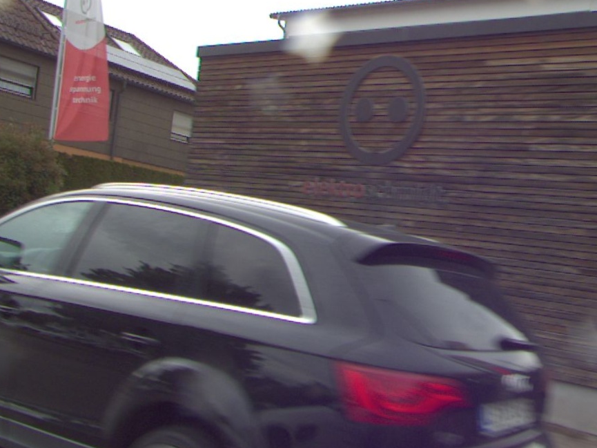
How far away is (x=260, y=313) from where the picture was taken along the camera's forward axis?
9.38 ft

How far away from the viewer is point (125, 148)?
27.5 m

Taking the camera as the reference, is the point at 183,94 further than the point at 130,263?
Yes

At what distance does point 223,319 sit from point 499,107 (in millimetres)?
4861

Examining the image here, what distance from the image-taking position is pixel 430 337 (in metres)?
2.60

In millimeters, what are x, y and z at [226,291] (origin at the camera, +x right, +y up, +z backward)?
(-291, -280, -3023)

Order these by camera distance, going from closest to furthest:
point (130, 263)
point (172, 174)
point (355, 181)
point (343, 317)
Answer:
point (343, 317) → point (130, 263) → point (355, 181) → point (172, 174)

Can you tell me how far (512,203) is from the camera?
262 inches

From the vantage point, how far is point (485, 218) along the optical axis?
6850 mm

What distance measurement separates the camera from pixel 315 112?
864 cm

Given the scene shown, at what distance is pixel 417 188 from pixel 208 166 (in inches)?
138

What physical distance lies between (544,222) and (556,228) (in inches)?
5.2

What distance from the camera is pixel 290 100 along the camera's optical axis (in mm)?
8989

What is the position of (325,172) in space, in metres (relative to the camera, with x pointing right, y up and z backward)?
(0.35, 0.59, -8.44)

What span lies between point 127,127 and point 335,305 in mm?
25945

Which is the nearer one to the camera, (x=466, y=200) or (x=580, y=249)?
(x=580, y=249)

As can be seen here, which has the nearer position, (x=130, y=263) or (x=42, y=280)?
(x=130, y=263)

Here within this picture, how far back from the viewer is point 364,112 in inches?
318

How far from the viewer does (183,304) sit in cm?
317

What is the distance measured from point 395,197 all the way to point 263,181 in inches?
85.7

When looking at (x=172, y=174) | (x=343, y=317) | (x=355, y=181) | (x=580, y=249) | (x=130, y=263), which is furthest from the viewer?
(x=172, y=174)

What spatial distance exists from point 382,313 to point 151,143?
26.6 m

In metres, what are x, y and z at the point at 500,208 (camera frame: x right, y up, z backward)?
(2.04, 0.16, -6.73)
